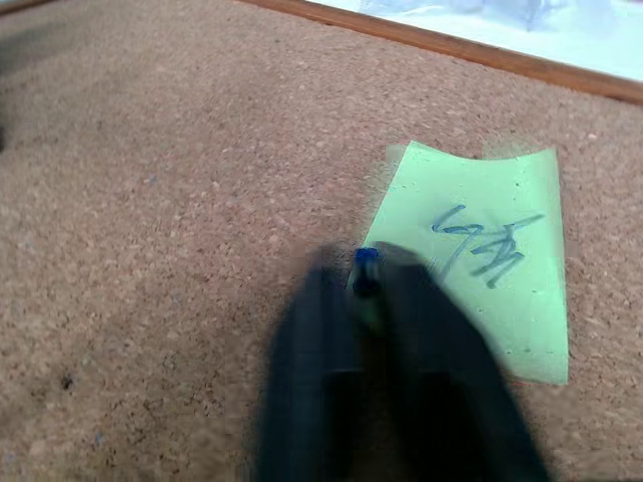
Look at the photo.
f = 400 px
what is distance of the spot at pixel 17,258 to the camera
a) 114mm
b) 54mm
a
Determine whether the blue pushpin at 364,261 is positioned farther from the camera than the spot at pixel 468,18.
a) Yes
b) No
b
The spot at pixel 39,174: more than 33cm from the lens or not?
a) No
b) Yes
a
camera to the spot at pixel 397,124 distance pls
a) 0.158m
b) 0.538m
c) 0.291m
a
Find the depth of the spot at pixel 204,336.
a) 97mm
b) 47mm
a
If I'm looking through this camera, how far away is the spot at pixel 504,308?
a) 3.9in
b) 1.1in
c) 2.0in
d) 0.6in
a
